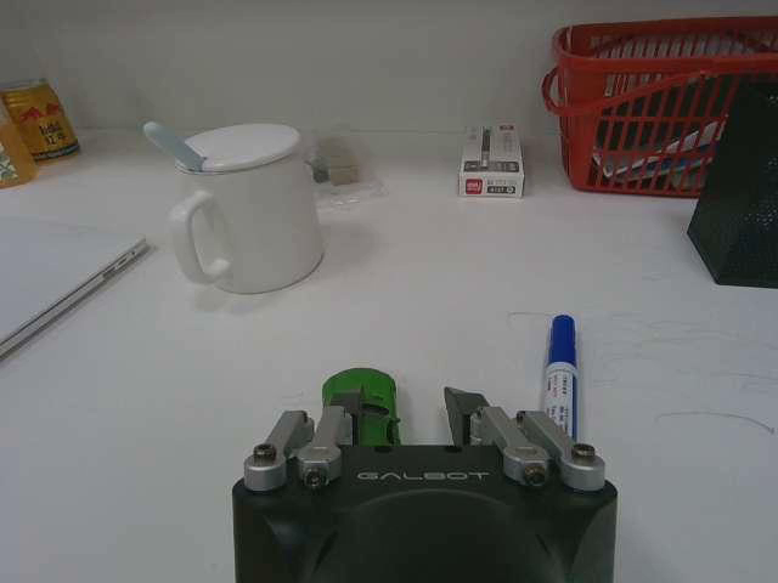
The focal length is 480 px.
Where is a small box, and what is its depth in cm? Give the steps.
Location: (492, 167)
Opposite edges: (462, 160), (522, 160)
Size in pixels = 522 - 462 = 60 px
Physical size: about 5.6 cm
Depth = focal length * physical size / size in pixels = 480 * 5.6 / 60 = 44.8 cm
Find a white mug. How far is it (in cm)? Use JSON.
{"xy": [252, 191], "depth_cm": 29.8}
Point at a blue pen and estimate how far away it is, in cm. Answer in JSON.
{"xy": [561, 395], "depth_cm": 22.9}
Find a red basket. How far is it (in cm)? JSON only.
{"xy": [647, 90], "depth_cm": 34.5}
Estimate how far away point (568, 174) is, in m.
0.446
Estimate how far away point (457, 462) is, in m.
0.132
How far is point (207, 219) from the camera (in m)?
0.306
